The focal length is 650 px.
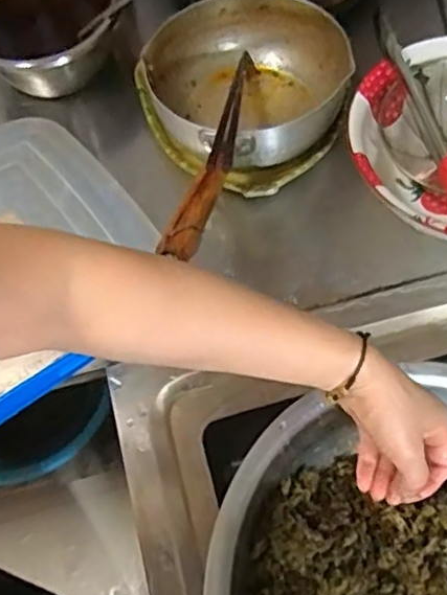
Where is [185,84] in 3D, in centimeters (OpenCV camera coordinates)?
(-4.0, -22.8, 70.1)

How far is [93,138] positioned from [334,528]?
0.511 meters

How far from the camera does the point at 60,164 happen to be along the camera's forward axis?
0.647 m

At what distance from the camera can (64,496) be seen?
4.238 ft

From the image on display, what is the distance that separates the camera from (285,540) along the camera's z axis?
0.497 m

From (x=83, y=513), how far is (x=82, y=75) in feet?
2.836

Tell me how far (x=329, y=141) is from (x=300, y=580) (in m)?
0.409

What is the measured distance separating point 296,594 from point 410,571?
9.0 cm

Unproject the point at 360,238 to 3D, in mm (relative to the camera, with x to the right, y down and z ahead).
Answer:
(132, -57, 627)

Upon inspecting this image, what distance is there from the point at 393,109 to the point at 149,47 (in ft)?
0.820

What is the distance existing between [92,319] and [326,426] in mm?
245

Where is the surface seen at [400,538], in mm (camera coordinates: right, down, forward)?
(139, 189, 507)

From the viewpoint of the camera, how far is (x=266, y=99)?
723mm

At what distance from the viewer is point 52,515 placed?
127.9cm

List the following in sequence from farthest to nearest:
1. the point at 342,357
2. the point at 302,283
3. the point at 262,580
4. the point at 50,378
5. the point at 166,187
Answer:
1. the point at 166,187
2. the point at 302,283
3. the point at 50,378
4. the point at 262,580
5. the point at 342,357

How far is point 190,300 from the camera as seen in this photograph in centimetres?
37.2

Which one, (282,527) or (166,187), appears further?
(166,187)

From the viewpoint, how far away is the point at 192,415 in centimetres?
57.4

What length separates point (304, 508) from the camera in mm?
529

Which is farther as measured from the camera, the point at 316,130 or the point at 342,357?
the point at 316,130

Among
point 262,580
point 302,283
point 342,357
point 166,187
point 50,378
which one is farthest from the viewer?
point 166,187

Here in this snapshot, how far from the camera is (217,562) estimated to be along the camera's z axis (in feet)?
1.480
